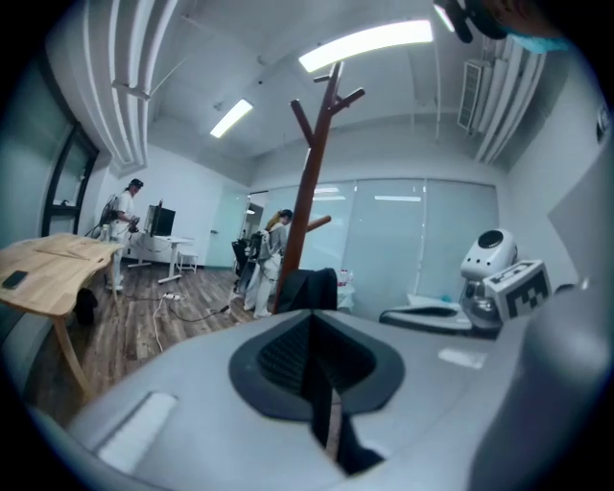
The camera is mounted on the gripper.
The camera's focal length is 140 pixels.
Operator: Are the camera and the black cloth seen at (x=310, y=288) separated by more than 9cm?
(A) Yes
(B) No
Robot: (A) Yes
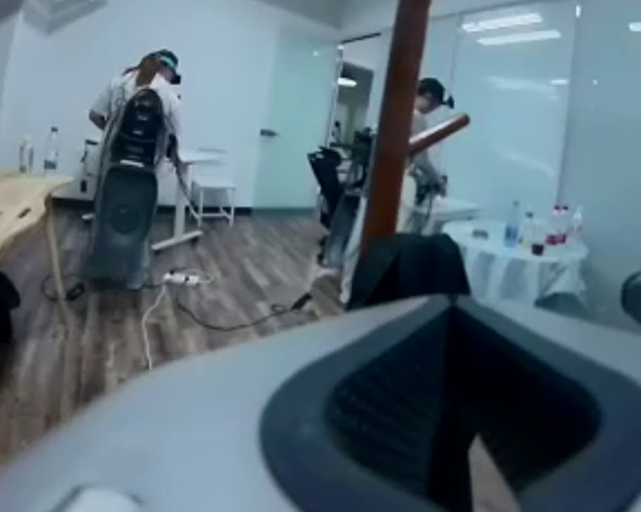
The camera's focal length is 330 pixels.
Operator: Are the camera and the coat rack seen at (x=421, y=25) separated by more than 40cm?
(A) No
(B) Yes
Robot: (A) No
